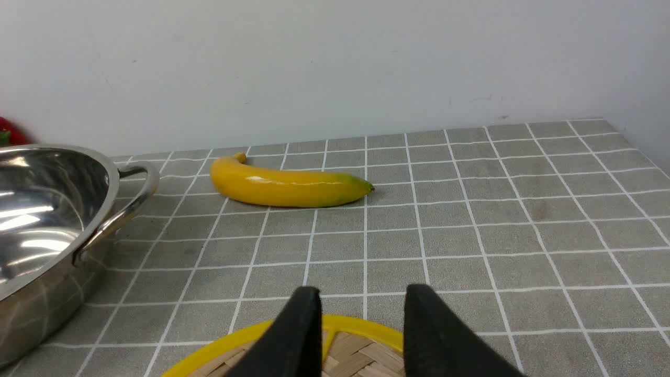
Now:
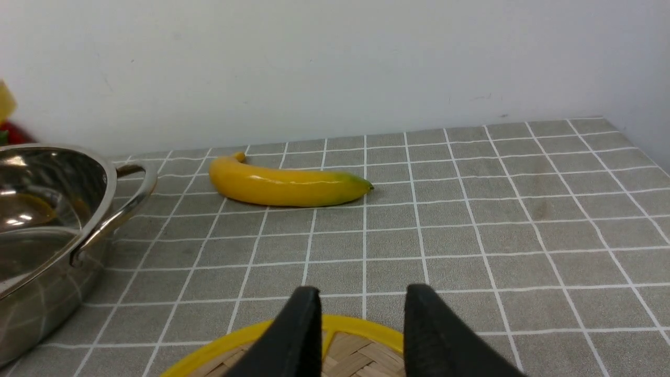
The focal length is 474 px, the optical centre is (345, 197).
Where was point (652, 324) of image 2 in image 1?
[651, 325]
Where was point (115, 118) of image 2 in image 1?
[117, 119]
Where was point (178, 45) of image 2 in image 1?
[179, 47]
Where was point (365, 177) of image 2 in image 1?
[366, 178]
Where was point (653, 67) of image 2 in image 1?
[653, 69]
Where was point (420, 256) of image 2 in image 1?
[420, 257]
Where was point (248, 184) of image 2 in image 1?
[249, 185]
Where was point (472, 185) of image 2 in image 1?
[472, 186]
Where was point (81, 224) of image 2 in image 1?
[84, 224]
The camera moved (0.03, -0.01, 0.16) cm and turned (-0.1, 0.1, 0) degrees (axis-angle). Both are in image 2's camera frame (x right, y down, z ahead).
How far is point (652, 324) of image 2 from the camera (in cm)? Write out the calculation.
Same point in image 1: (651, 325)
Lens distortion: small
With the camera's turn undone = (651, 325) rotated by (0.1, -0.1, 0) degrees = (650, 324)
Disparity in x = 650 - 652 = -2 px, too small to triangulate
Depth ≈ 29.6 cm
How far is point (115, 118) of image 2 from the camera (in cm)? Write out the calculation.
Same point in image 1: (117, 119)
Lens distortion: small
With the camera's turn undone = (117, 119) rotated by (0.1, -0.1, 0) degrees = (116, 118)
Disparity in x = 116 - 115 = 1 px, too small to triangulate
Depth ≈ 56.1 cm
